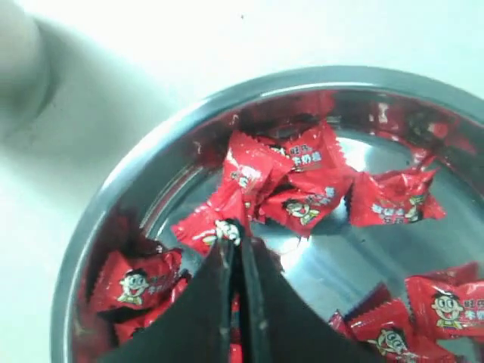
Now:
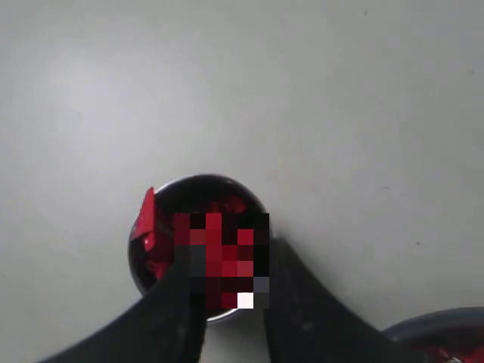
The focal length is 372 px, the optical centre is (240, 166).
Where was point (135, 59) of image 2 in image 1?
out of view
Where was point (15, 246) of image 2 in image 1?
out of view
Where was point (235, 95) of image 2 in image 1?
out of view
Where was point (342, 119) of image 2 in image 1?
out of view
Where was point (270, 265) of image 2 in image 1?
on the gripper
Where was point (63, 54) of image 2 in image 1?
out of view
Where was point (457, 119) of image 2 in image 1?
out of view
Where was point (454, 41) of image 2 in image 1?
out of view
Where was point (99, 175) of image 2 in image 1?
out of view
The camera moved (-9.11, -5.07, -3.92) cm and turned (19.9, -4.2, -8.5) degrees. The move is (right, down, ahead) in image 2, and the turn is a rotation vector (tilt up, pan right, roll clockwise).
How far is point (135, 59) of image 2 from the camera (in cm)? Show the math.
Same point in image 1: out of view, so can't triangulate
Depth ≈ 29.2 cm
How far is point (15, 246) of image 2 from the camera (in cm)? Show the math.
Same point in image 1: out of view, so can't triangulate
Depth ≈ 25.9 cm
